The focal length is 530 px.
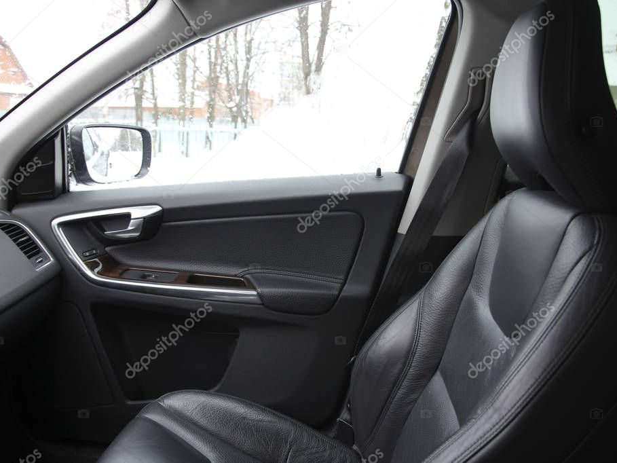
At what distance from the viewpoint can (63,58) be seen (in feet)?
4.99

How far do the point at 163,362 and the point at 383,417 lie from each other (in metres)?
0.92

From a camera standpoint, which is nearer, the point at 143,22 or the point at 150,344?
the point at 143,22

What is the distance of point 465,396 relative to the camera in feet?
3.32

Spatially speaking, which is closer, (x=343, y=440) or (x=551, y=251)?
(x=551, y=251)

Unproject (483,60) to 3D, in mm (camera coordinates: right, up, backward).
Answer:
(563, 549, -1701)

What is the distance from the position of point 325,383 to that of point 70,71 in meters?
1.27

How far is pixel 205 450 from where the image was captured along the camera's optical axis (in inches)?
48.4

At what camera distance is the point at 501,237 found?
1095 mm

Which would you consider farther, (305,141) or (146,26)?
(305,141)

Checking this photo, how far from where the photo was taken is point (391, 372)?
1253 mm

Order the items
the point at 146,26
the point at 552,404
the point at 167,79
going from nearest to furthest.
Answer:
the point at 552,404 → the point at 146,26 → the point at 167,79

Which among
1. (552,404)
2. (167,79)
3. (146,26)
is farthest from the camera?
(167,79)

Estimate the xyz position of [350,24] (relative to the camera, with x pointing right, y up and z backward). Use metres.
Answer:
(0.15, 0.72, -1.84)

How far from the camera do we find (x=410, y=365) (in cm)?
123

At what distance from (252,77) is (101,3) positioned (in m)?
0.57

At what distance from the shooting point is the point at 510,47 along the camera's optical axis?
99 centimetres

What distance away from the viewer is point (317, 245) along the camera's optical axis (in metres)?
1.84

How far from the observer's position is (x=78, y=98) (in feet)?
4.90

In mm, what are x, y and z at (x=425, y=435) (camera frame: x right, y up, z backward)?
(244, -424, -1099)

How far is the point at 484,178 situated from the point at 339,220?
498 millimetres

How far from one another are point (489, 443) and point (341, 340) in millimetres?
1042

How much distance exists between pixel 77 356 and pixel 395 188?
1.22 m
